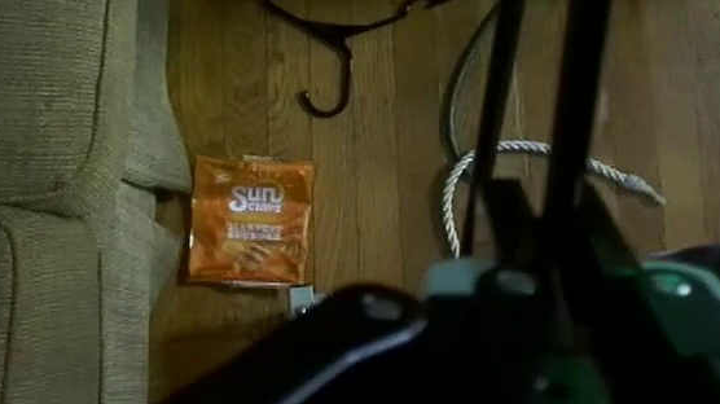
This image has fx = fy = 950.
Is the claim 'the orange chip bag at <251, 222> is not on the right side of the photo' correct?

Yes.

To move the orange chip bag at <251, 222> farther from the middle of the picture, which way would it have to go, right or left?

Left.

